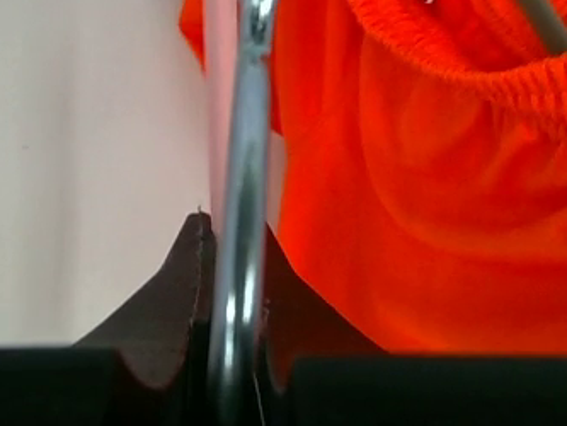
Query: Tell me the distance from the viewpoint to the orange shorts at (513, 159).
Result: I'd say 29.6 centimetres.
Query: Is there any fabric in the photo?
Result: Yes, there is a piece of fabric on the right side.
Query: how far away is point (545, 236) from the camera in this shot
Result: Roughly 27.7 centimetres.
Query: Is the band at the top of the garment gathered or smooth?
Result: The band is gathered, with a ruffled, elastic look.
Query: What's the as-the-crow-flies distance from the orange shorts at (513, 159) to point (167, 198)?
Result: It's about 34.3 centimetres.
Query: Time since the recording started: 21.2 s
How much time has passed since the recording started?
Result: 21.2 seconds
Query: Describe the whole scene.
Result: A bright orange garment with a gathered, elastic-looking band fills the right side, against a pale background. A shiny metal rod runs up the middle in front of it. Dark gripper parts show along the bottom edge.
